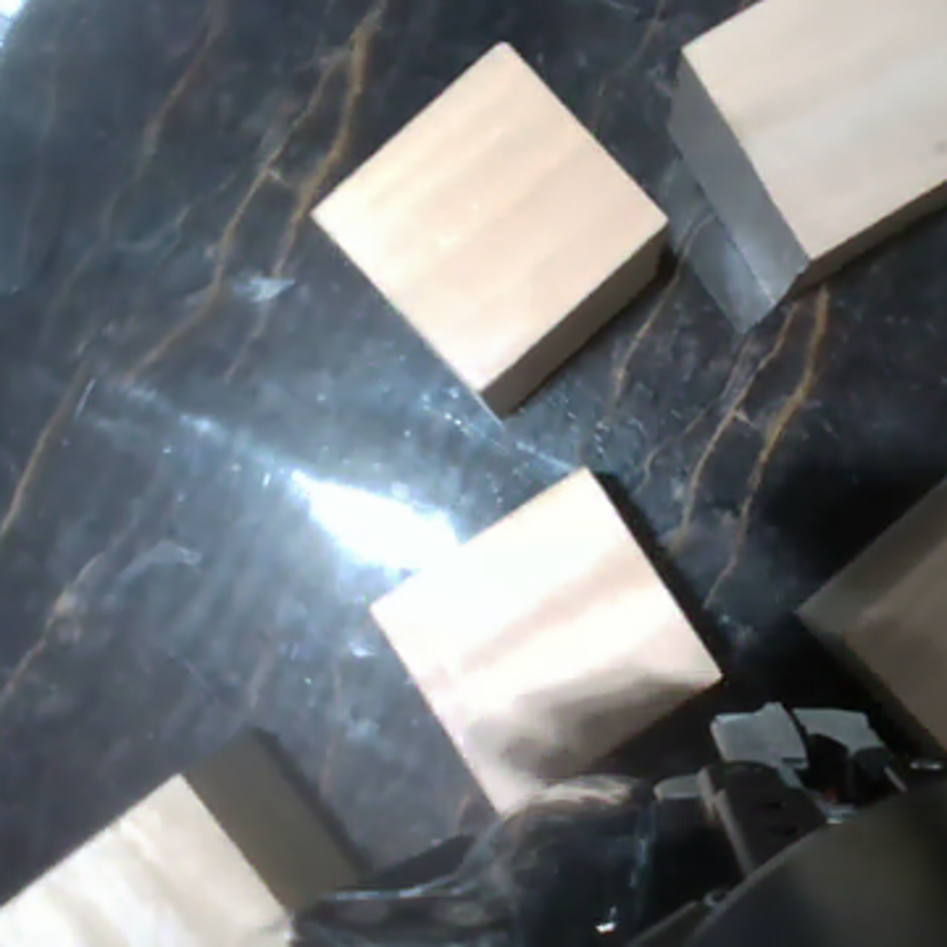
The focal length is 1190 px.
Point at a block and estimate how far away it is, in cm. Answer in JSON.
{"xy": [495, 222], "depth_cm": 27.4}
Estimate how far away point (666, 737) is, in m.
0.327
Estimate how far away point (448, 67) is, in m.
0.335
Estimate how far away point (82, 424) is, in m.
0.329
